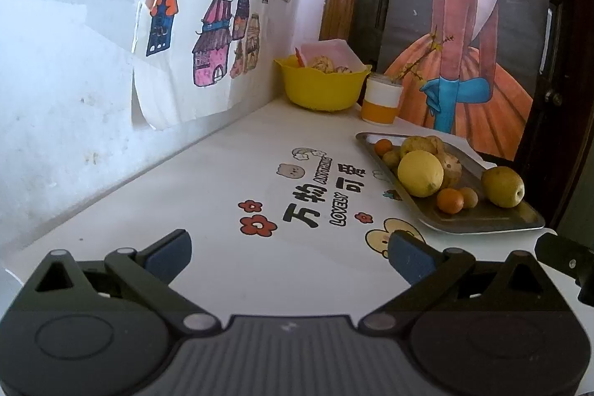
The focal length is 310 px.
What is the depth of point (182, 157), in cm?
34.3
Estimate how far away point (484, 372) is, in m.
0.04
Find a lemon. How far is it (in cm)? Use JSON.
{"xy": [419, 172], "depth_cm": 33.1}
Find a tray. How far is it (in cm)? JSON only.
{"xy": [486, 217], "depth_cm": 31.4}
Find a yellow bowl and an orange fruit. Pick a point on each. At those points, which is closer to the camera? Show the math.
Yellow bowl: pixel (308, 87), depth ≈ 61.8 cm
Orange fruit: pixel (449, 198), depth ≈ 31.2 cm
Compare the depths: 31.2 < 61.8
Answer: orange fruit
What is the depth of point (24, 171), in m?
0.15
